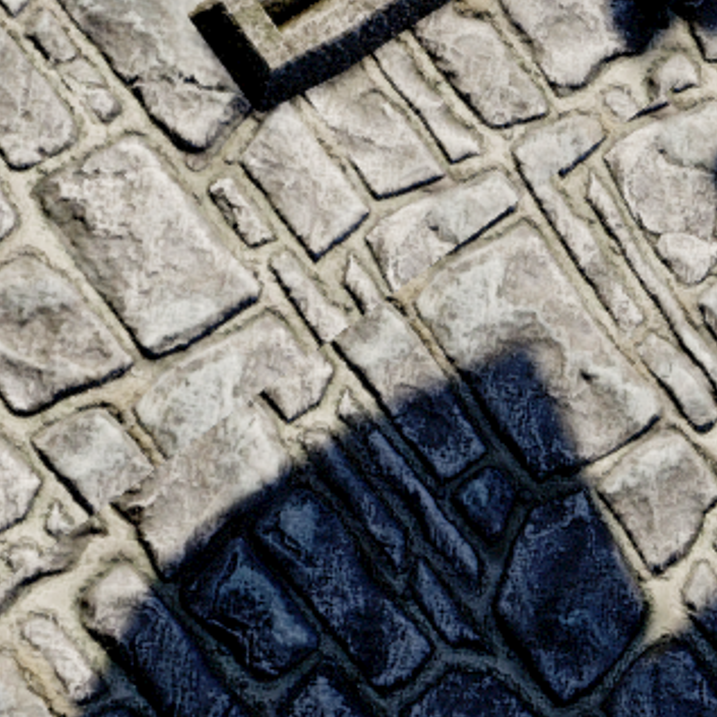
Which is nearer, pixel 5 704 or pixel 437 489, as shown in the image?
pixel 5 704

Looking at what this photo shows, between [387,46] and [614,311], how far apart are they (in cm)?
170

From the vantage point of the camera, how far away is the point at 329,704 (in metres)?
3.10

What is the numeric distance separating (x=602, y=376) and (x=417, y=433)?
1017mm

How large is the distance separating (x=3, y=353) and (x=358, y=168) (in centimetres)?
183

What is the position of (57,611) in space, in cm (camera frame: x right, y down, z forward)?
(-129, 109, 288)

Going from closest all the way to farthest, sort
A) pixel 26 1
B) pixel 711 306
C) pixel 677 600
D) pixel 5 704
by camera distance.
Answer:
pixel 5 704 → pixel 26 1 → pixel 677 600 → pixel 711 306

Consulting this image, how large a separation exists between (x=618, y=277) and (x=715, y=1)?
5.23 ft

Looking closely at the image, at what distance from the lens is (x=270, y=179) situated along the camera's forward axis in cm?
347

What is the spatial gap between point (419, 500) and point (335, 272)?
114 cm

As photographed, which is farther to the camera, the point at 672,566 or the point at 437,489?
the point at 672,566

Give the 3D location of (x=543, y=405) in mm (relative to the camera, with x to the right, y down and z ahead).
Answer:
(894, 258, 3660)

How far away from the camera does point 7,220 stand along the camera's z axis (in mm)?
3118

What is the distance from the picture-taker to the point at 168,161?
3.36m

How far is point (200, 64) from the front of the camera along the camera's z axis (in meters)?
3.49

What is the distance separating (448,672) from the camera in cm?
328

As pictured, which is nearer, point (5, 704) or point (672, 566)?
point (5, 704)

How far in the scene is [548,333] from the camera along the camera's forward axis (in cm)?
374

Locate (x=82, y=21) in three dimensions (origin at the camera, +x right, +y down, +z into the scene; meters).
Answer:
(-1.25, -1.48, 3.38)

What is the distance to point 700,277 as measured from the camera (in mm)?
4025

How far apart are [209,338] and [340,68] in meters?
1.43

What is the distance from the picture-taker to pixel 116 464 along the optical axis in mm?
3033

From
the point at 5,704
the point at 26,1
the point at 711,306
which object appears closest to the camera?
the point at 5,704
